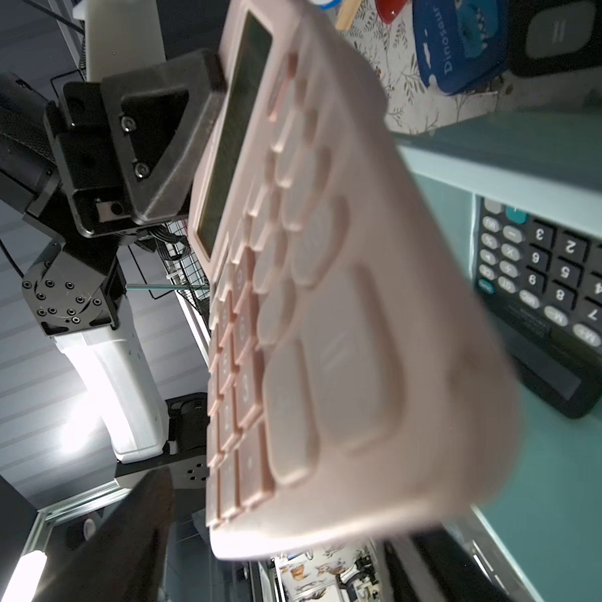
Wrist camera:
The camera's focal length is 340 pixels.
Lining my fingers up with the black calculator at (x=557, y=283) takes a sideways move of 188mm right.
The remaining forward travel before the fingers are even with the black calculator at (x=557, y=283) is 144mm.
